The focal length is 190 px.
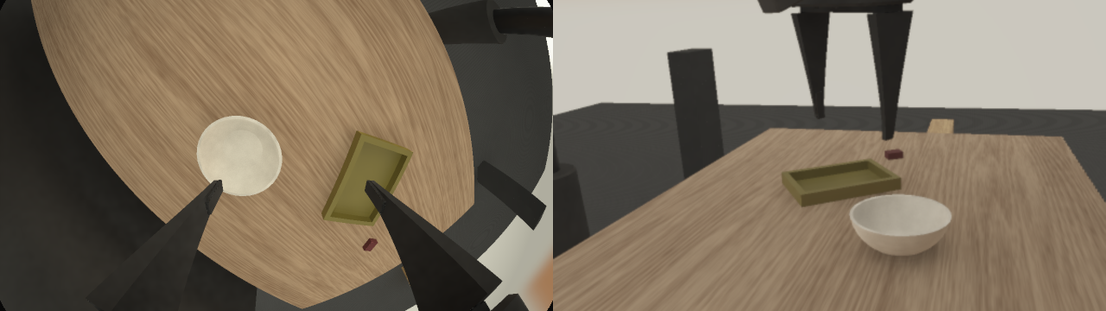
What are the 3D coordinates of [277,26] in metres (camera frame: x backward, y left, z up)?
(-0.183, 0.000, 0.142)

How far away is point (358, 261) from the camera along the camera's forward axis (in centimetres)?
33.4

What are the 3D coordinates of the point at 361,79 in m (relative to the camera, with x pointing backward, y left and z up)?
(-0.205, -0.100, 0.090)

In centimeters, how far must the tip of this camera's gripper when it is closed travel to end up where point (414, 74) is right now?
22.3

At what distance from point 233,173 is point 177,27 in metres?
0.20

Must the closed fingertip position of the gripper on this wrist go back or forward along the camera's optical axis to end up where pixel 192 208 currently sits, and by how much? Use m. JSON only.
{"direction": "back", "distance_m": 0.040}

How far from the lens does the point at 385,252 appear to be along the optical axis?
1.076 ft

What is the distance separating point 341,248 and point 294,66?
1.014ft

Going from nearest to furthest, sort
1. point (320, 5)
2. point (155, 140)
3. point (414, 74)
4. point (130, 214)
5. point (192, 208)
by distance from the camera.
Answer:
1. point (192, 208)
2. point (320, 5)
3. point (414, 74)
4. point (155, 140)
5. point (130, 214)

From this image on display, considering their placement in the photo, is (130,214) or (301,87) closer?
(301,87)

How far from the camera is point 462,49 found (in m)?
0.78

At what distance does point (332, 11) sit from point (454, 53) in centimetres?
143.8

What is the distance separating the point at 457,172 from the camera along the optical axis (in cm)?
25.5

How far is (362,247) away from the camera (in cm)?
31.6

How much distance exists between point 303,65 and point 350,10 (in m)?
0.09

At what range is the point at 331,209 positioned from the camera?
25.7 centimetres

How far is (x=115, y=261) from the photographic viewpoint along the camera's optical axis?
288 mm

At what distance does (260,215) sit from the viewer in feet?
0.92

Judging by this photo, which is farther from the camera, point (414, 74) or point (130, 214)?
point (130, 214)

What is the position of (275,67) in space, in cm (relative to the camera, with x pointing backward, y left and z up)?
(-20.1, 0.0, 9.9)

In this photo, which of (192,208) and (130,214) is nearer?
(192,208)

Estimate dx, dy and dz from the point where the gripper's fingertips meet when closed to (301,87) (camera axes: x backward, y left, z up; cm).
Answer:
(-7.8, -1.5, 9.9)

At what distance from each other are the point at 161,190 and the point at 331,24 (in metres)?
0.33

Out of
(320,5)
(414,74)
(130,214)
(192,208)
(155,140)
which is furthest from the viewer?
(130,214)

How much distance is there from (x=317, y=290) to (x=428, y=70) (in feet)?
1.60

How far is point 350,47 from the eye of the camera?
0.19 meters

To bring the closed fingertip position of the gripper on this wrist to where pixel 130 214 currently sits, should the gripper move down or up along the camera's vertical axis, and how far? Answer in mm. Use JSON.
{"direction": "down", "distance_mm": 137}
